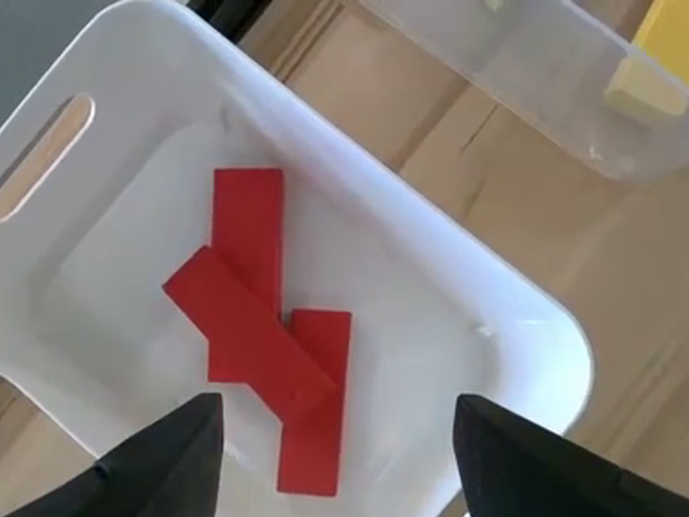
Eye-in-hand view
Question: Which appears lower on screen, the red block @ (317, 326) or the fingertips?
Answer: the fingertips

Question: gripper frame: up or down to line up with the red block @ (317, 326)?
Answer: down

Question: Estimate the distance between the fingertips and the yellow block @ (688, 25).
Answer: 24.1 cm

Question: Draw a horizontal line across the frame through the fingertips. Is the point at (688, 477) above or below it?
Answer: below

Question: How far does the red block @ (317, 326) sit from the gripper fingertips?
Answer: 13.0 cm

